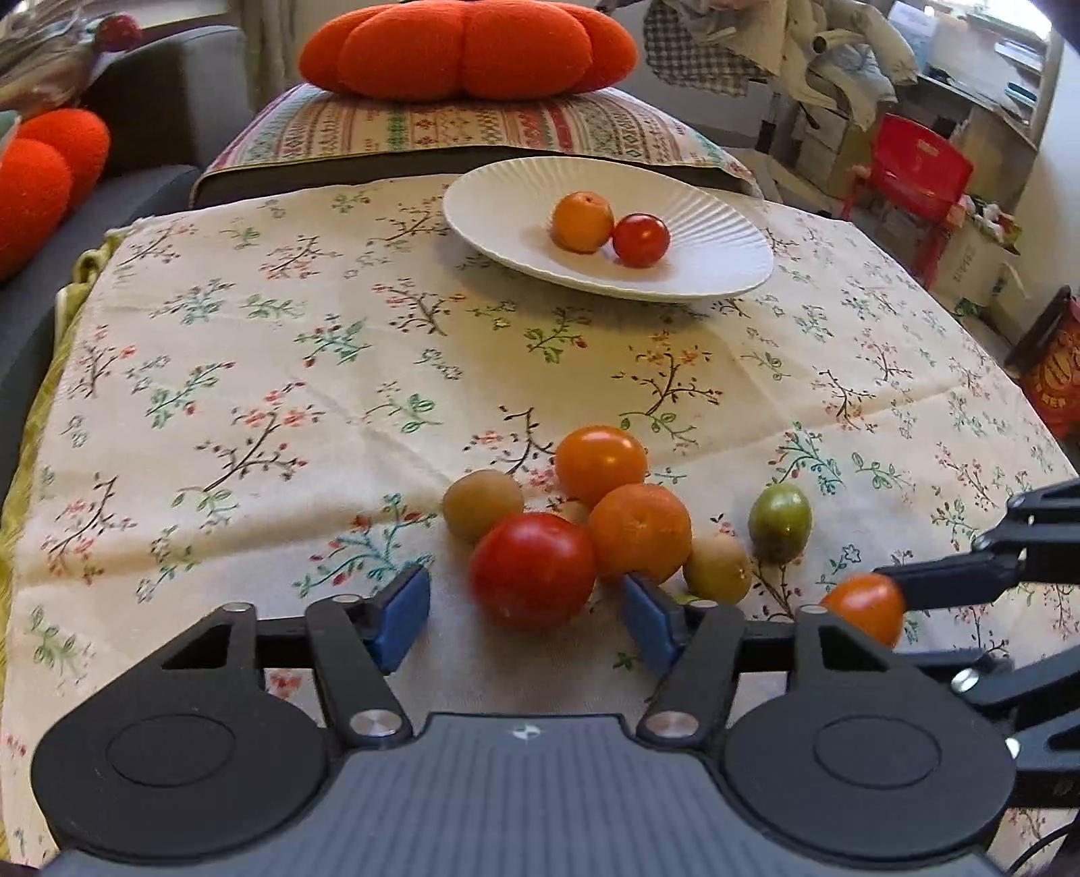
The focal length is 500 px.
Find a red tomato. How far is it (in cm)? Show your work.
Pixel: (534, 567)
Endpoints: (478, 545), (588, 597)
Span in the image = √((588 - 478)² + (597 - 545)²) = 122 px
Actual span ≈ 3.7 cm
Distance = focal length · actual span / span in the image = 500 · 3.7 / 122 = 15.2 cm
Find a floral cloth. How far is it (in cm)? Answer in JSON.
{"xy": [283, 376], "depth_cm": 22.5}
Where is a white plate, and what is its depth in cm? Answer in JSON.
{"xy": [500, 205], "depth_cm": 30.7}
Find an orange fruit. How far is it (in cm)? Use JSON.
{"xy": [582, 220], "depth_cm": 29.5}
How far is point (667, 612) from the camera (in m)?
0.107
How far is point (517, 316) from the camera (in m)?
0.266
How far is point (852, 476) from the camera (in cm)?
21.9
